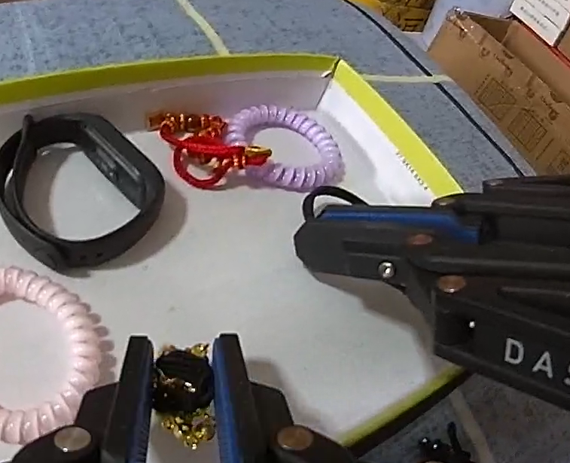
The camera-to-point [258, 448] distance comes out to 0.076 meters.
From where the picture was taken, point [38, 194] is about 0.151 meters away.
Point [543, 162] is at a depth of 0.584 meters.
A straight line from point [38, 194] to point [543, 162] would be 0.640 meters long.
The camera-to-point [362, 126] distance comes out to 0.221 meters.
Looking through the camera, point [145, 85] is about 0.175 meters away.
